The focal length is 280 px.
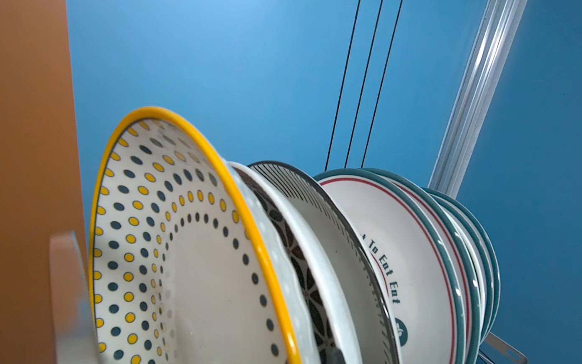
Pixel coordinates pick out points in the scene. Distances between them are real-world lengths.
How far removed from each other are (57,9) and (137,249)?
262 millimetres

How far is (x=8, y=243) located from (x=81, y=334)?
34.6 cm

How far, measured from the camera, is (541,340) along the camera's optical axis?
0.39 metres

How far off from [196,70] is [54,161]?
18.1 centimetres

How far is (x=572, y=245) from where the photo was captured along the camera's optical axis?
36.3 centimetres

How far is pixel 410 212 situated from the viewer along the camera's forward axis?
7.35 inches

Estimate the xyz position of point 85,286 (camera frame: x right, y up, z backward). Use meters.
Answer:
(-0.088, -0.043, -0.130)

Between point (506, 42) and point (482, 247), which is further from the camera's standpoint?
point (506, 42)

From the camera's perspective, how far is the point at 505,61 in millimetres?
473

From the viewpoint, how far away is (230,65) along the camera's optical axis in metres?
0.38

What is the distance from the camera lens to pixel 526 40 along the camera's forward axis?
44.5cm

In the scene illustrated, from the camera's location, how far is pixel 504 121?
18.44 inches

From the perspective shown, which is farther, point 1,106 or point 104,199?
point 1,106

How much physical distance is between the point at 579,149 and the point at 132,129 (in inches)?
21.24

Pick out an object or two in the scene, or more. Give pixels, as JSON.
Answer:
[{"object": "striped-rim plate", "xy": [346, 262]}, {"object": "yellow-rimmed dotted plate", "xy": [190, 290]}]

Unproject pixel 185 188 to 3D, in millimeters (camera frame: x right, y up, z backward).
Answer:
(-56, -4, -160)

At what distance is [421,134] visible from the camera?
519 mm

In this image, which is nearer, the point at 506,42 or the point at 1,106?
the point at 1,106
